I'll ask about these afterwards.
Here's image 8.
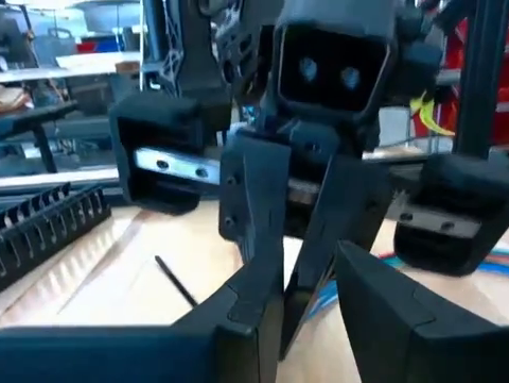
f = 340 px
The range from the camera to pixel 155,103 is 7 in.
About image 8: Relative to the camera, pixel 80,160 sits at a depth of 95 in.
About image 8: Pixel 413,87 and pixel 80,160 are 102 in apart.
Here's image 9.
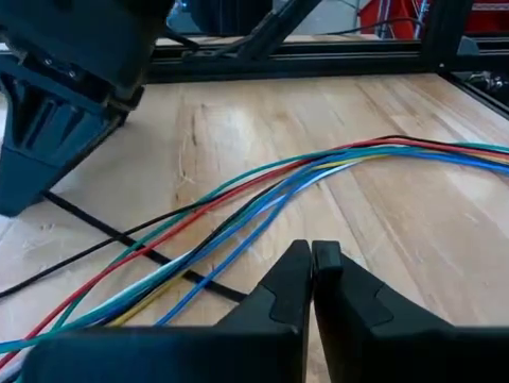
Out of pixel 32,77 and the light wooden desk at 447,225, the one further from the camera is the light wooden desk at 447,225.
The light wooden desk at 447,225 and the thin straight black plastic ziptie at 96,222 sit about 8 in from each other.
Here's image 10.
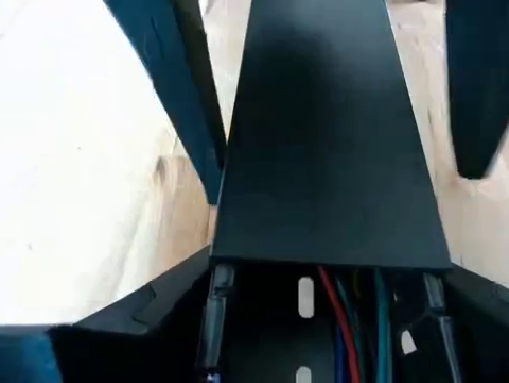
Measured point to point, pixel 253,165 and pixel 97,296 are 4 in apart.
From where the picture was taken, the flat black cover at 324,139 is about 4 in away.
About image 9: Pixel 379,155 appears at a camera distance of 10 in.
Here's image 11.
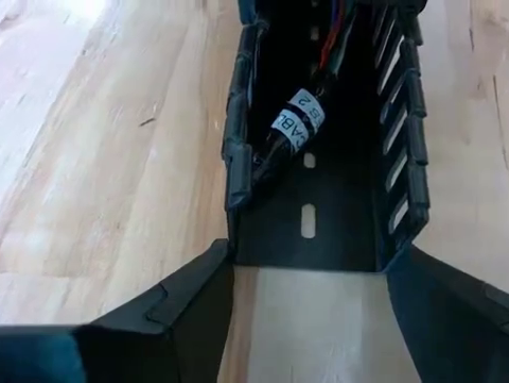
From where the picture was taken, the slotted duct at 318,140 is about 5 in away.
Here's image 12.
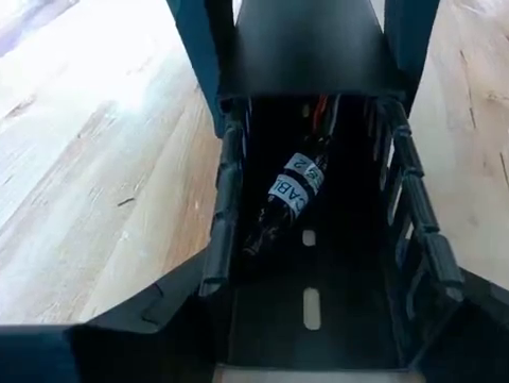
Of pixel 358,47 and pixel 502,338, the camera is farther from pixel 358,47.
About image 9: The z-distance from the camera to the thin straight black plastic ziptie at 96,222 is 8 in.
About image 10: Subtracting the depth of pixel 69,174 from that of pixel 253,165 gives -4 in.
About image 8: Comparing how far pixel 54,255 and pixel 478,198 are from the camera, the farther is pixel 54,255.
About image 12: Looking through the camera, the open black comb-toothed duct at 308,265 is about 5 in away.
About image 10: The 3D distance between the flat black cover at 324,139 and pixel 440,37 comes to 9 in.
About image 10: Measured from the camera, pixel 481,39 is 4 in away.
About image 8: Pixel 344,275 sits 4 in from the camera.
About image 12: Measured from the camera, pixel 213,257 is 3 in away.
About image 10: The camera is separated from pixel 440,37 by 10 in.
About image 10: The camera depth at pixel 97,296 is 6 in.
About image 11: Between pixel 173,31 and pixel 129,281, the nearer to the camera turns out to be pixel 129,281.
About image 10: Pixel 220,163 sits 4 in from the camera.
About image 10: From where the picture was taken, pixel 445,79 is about 9 in away.
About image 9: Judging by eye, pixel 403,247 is 7 in from the camera.
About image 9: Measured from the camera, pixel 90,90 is 7 in away.
